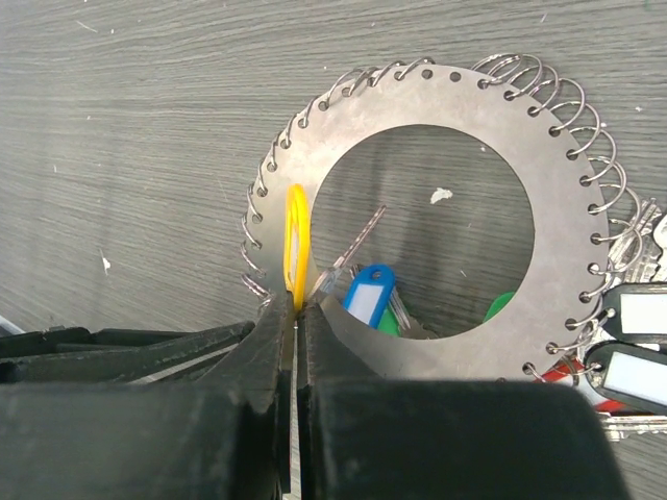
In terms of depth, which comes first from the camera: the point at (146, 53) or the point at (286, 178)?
I'd say the point at (286, 178).
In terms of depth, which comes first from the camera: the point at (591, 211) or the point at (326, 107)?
I'd say the point at (591, 211).
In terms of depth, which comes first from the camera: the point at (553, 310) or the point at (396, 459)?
I'd say the point at (396, 459).
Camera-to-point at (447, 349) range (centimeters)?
I'd estimate 17.1 cm.
